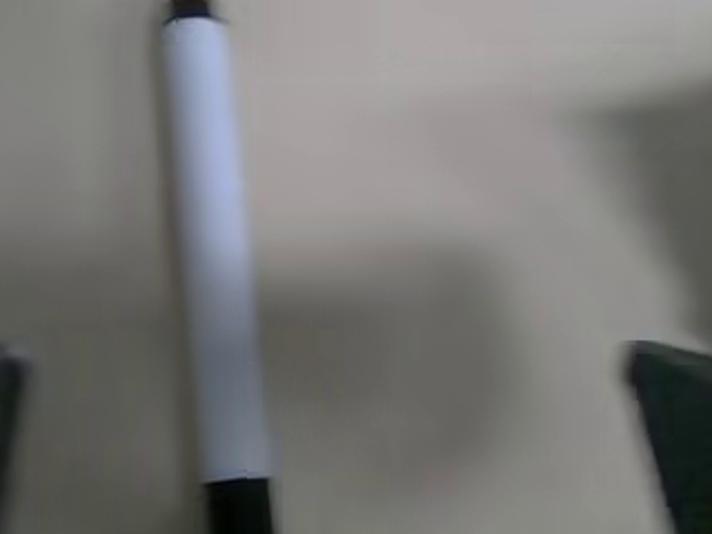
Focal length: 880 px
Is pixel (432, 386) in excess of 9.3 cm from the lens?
Yes
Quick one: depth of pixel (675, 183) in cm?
13.9 cm
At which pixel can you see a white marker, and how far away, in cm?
(210, 294), 11.8 cm
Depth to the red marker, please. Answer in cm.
Not in view
